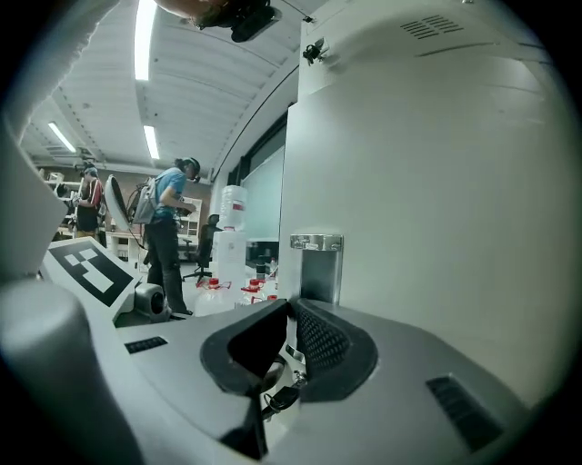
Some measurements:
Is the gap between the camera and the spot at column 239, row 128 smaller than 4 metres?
Yes.
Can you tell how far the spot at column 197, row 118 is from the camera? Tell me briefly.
It's about 1.73 metres away.
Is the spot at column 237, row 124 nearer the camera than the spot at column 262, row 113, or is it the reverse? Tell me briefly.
The spot at column 262, row 113 is closer.
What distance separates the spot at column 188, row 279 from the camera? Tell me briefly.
It's roughly 2.00 metres from the lens.
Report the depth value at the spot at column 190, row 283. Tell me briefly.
About 1.82 metres from the camera.
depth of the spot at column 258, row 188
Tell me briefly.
That's 2.10 metres.
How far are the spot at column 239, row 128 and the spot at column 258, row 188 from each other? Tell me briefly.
1.21 metres
